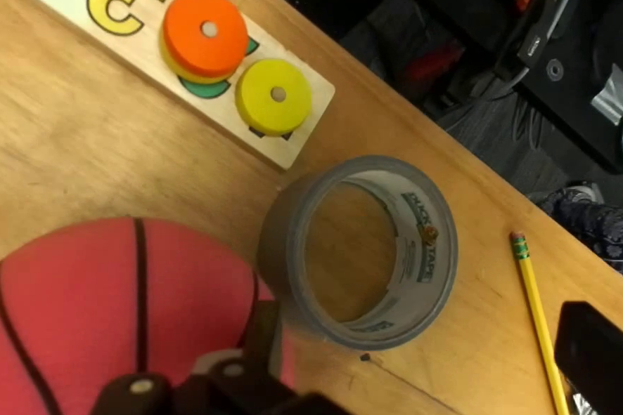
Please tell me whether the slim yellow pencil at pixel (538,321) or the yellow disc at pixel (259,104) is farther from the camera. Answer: slim yellow pencil
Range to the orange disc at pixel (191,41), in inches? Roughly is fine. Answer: 9
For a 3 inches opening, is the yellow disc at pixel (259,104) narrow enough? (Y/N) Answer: Y
